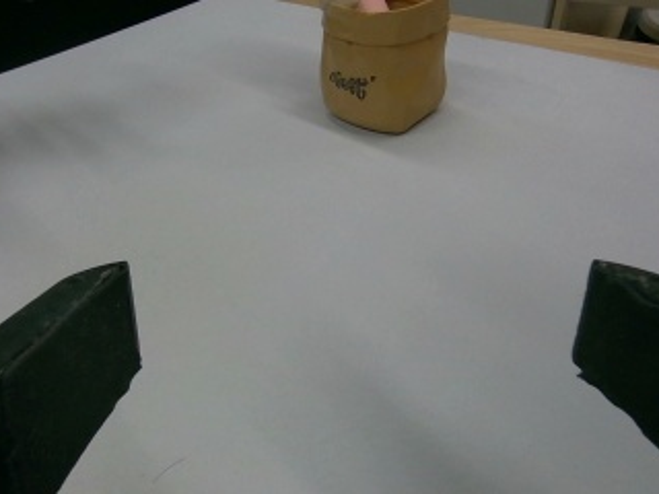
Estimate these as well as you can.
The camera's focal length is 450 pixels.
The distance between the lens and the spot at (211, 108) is 35.9 cm.
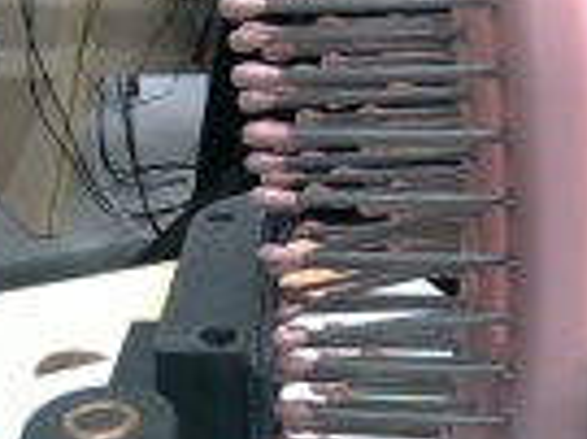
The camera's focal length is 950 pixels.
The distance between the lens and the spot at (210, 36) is 178.7 cm.
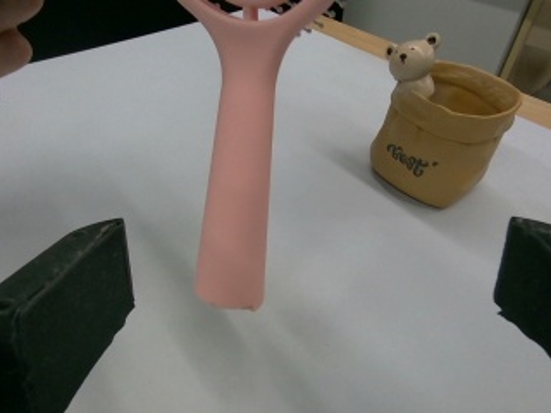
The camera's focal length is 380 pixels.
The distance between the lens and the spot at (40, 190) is 28.8 cm.
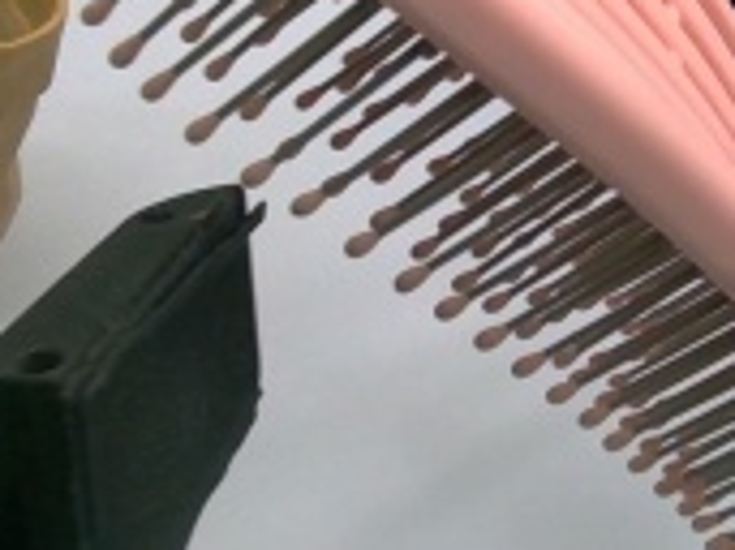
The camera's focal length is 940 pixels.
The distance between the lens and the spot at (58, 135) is 30.4 cm.
